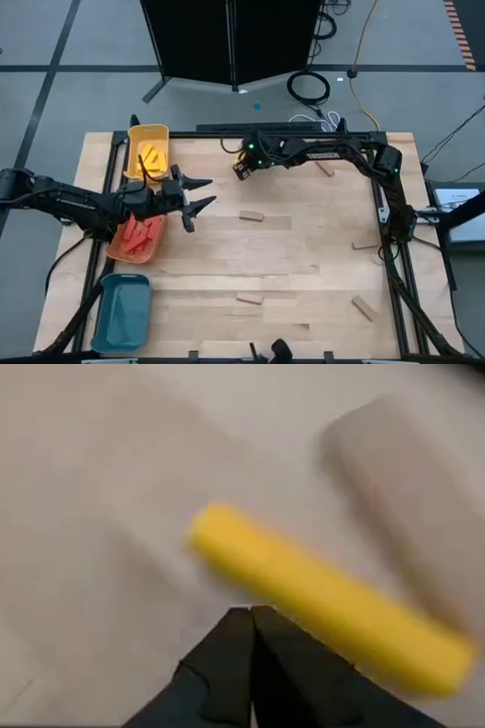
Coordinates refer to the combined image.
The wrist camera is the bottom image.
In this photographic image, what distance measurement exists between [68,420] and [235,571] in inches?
3.38

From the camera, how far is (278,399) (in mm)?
167

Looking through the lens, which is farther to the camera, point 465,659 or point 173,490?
point 173,490

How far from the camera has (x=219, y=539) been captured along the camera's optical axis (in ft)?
0.460

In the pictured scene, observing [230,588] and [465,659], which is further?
[230,588]

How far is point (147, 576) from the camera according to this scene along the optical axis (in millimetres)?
154

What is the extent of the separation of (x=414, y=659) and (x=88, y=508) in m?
0.110

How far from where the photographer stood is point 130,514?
16.0 centimetres

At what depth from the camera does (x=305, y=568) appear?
13.6 centimetres

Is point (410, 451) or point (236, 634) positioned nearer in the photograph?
point (236, 634)

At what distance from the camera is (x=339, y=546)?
15.2 cm

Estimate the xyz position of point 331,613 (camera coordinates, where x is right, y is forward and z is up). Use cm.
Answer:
(2.3, 13.2, -1.8)

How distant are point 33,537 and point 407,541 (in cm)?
11.8

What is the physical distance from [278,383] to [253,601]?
0.076 metres

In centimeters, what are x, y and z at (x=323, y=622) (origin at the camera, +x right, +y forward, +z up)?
(2.1, 13.3, -2.1)

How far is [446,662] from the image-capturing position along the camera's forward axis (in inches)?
5.01

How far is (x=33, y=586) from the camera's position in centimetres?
15.6
